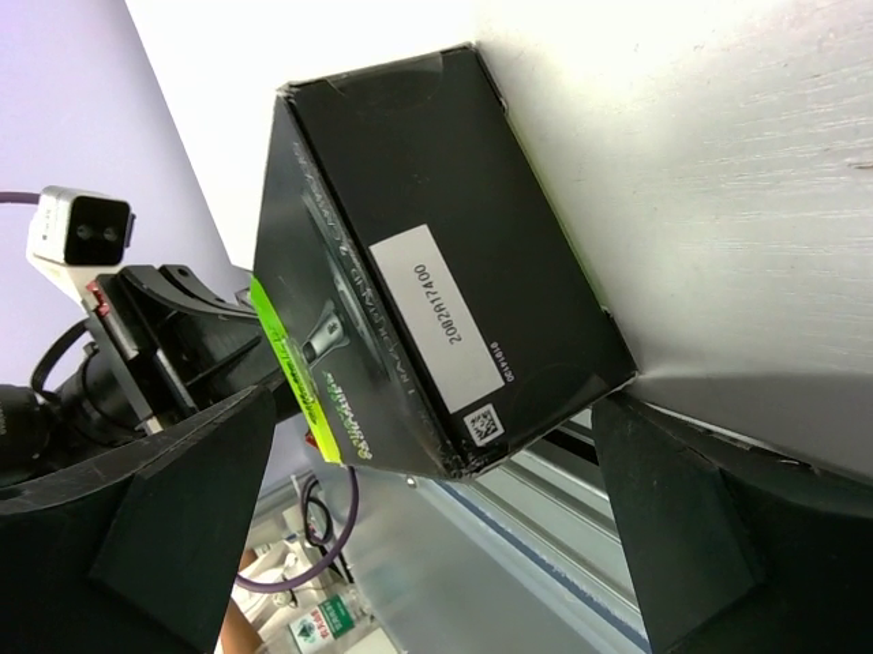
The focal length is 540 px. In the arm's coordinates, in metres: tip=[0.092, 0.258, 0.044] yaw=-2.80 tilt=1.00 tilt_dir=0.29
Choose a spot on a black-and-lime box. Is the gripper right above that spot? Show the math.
Black-and-lime box: at (434, 320)
Going straight down, the gripper lands at: (535, 334)
Error right in the picture ≈ 0.006 m (measured parallel to the ground, though from here the point appears left of the landing spot)
Error up in the picture ≈ 0.036 m
Picture right, in the arm's axes = (cos(yaw), sin(yaw)) = (cos(-2.80), sin(-2.80)) = (-0.942, -0.335)
Picture up, in the arm's axes = (-sin(yaw), cos(yaw)) = (0.335, -0.942)
Move = error right · picture right + error up · picture up = 0.006 · (-0.942, -0.335) + 0.036 · (0.335, -0.942) = (0.006, -0.036) m
Goal = tip + move = (0.092, 0.258) + (0.006, -0.036) = (0.098, 0.222) m
Distance to move = √(0.006² + (-0.036)²) = 0.036 m
Lined up (within 0.02 m)? 0.036 ≥ 0.02, so no
